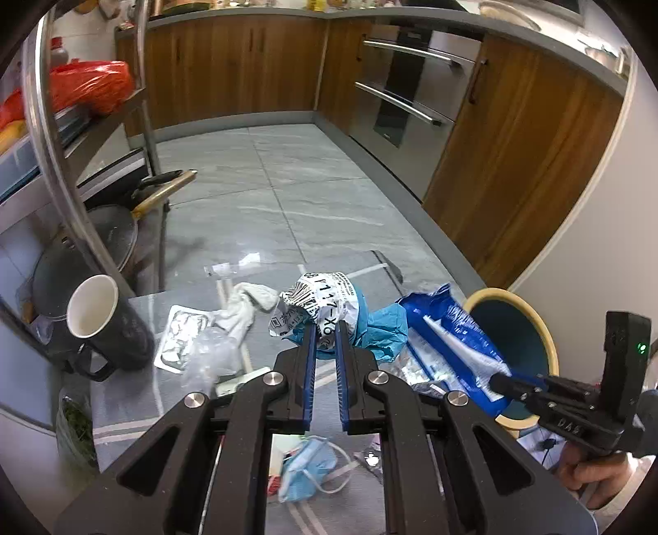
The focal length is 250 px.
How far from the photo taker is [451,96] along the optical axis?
0.547 metres

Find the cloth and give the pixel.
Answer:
(123, 416)

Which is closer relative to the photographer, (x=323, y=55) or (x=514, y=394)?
(x=514, y=394)

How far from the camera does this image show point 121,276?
0.980 ft

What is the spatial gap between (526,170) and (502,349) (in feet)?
1.374

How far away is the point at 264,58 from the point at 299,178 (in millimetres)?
844

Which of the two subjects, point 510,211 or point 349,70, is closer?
point 510,211

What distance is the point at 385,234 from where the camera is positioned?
851 mm

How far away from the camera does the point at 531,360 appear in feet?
1.169

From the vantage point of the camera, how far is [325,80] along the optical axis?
3.897 ft

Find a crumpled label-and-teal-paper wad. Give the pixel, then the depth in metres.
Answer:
(324, 302), 0.123 metres

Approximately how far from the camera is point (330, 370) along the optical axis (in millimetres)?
306

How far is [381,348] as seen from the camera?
144mm

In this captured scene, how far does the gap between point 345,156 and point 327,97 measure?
430 mm

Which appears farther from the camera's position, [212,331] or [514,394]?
[212,331]

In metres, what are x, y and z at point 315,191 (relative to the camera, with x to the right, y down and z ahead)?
(-0.040, -0.304, 0.955)

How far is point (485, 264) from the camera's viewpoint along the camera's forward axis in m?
0.621

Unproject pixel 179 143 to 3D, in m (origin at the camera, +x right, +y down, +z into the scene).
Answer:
(-0.844, -0.734, 1.150)

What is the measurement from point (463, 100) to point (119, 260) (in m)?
0.918
